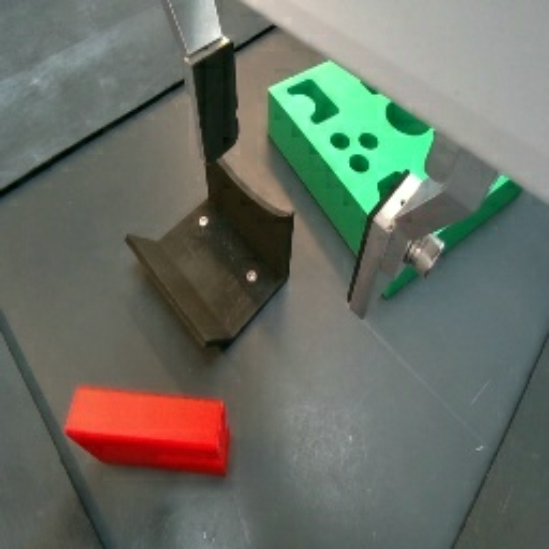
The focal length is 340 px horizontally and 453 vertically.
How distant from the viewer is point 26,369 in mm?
294

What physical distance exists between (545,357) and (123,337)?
15.18 inches

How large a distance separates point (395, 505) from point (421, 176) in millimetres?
234

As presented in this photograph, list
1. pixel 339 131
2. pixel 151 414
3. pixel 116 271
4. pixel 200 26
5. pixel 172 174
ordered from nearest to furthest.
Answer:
pixel 200 26
pixel 151 414
pixel 116 271
pixel 339 131
pixel 172 174

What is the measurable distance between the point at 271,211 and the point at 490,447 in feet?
0.775

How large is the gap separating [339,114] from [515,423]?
283 millimetres

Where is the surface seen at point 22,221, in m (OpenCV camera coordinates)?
(-0.273, -0.044, 0.368)

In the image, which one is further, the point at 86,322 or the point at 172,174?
the point at 172,174

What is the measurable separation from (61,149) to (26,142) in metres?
0.035

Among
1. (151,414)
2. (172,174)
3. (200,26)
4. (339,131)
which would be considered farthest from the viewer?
(172,174)

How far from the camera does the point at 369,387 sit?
0.966 feet

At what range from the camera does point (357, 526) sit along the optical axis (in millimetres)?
247

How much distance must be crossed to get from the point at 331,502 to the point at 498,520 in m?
0.115

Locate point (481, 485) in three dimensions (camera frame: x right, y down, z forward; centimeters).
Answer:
(16.8, 12.5, 26.1)

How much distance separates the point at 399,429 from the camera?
0.915 ft

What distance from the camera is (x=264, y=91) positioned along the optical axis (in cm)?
48.7

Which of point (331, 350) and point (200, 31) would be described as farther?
point (331, 350)

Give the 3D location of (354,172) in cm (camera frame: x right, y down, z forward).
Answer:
(8.9, -7.8, 34.2)

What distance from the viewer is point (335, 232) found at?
1.220 ft

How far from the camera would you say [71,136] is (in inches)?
16.26

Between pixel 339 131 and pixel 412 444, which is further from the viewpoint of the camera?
pixel 339 131

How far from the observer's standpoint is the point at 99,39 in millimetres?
429

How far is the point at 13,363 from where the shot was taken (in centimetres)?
28.5
